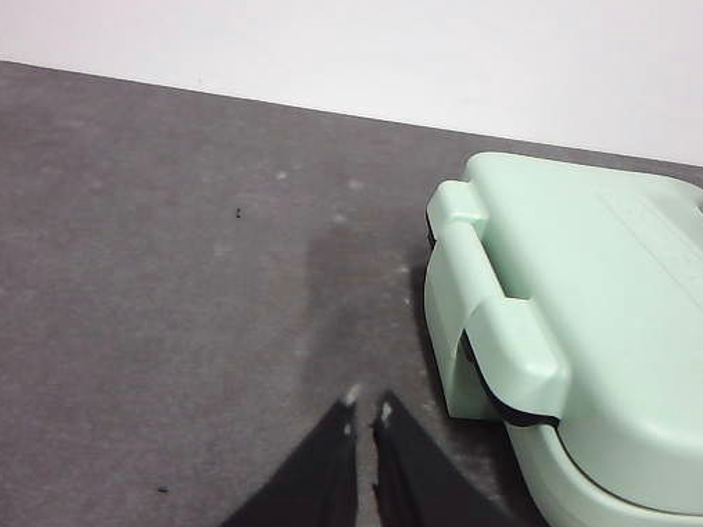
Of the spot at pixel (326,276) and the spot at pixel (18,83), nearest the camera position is the spot at pixel (326,276).
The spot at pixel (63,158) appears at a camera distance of 0.489 m.
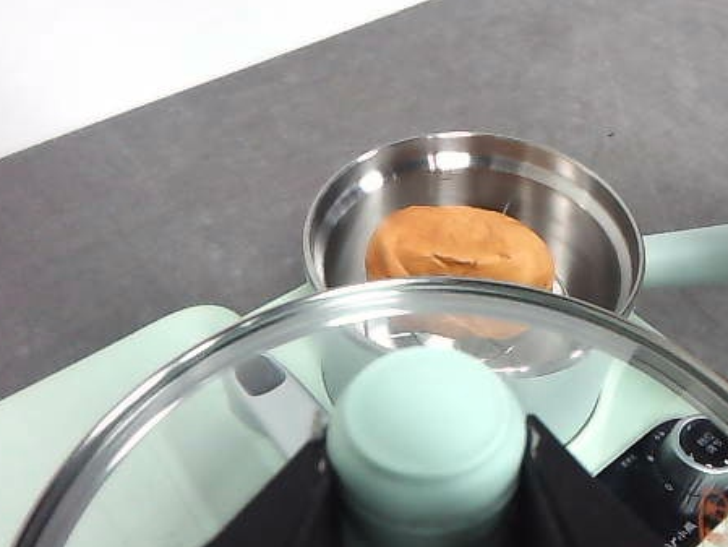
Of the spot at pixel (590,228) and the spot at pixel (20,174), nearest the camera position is the spot at pixel (590,228).
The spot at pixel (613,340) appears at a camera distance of 0.172 m.
